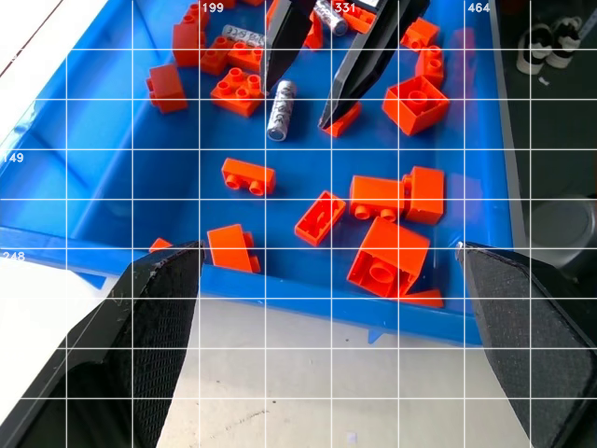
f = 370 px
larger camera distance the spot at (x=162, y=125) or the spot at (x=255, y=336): spot at (x=162, y=125)
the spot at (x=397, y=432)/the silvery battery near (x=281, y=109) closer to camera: spot at (x=397, y=432)
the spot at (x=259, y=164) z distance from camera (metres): 0.23
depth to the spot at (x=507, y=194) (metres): 0.17
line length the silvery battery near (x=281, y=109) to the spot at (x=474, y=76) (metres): 0.12
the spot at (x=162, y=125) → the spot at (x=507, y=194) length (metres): 0.21
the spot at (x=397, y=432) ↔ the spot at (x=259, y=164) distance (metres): 0.17
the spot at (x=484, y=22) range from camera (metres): 0.23
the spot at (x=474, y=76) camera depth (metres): 0.21
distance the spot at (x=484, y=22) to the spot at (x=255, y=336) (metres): 0.23
